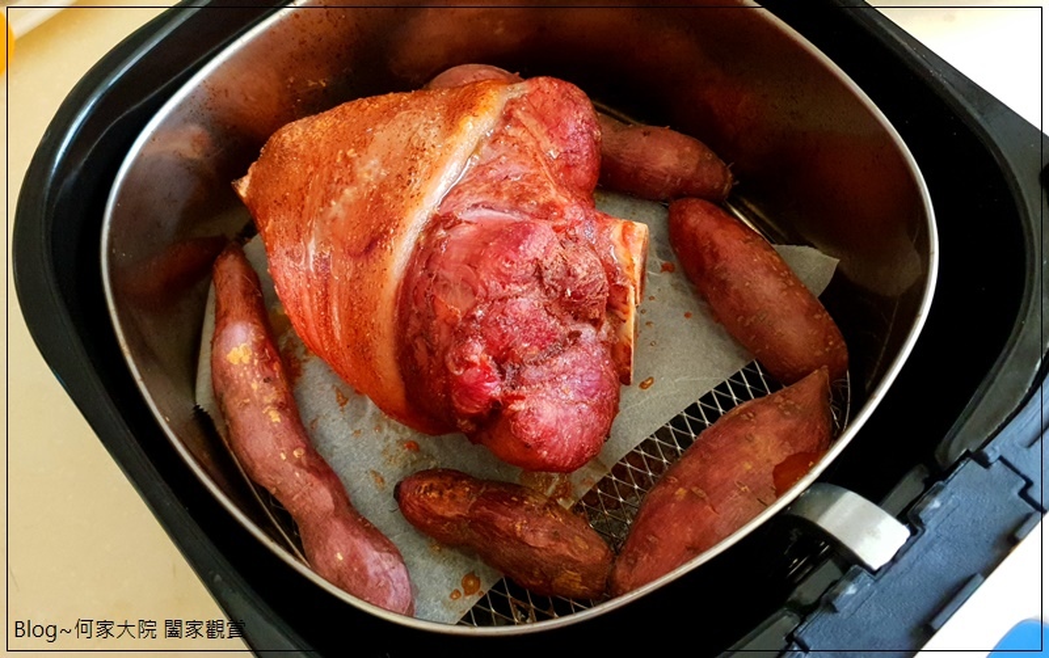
The span of the white parchment paper at pixel (401, 450) along its longest direction is 196 mm.
The camera's distance to the white parchment paper at pixel (401, 450) comes out to 341 mm.
Edge to edge, the browned meat at pixel (460, 262) spans 116 mm.
The distance from the browned meat at pixel (460, 262) to the white parchment paper at pixel (401, 450) is 79 mm.
